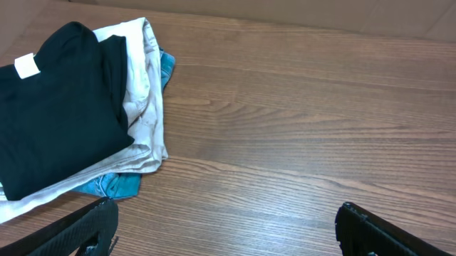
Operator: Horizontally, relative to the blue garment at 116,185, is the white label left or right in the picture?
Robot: left
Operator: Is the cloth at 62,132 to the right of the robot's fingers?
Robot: no
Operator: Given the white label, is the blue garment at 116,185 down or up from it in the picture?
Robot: down
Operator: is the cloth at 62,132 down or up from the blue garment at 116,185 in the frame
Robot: up
